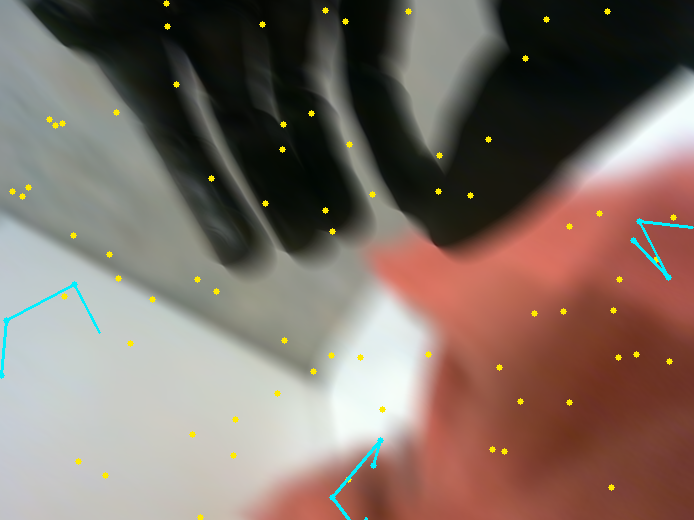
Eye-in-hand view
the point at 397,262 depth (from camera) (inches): 16
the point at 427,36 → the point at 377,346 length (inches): 15
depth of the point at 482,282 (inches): 11
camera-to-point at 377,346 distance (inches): 18
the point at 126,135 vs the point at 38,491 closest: point at 38,491
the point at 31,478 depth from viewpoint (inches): 10
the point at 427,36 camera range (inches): 20
